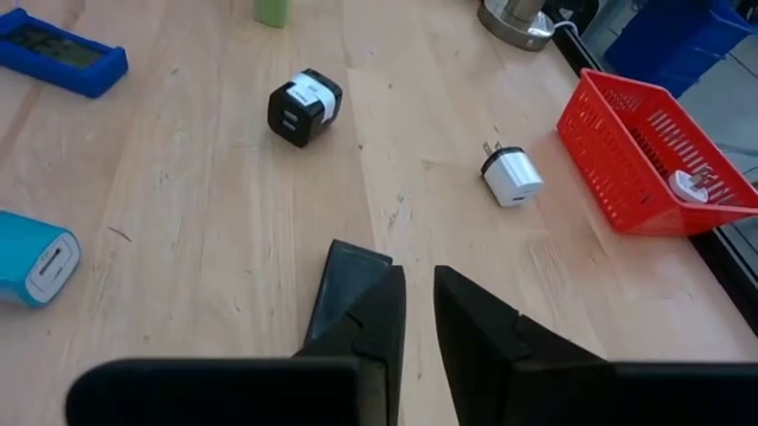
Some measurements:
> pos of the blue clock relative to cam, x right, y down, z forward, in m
(-0.190, -0.092, 0.215)
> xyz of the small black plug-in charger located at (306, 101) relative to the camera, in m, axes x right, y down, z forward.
(-0.046, -0.070, 0.235)
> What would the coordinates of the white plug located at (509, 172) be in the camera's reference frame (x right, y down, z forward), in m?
(0.091, -0.030, 0.270)
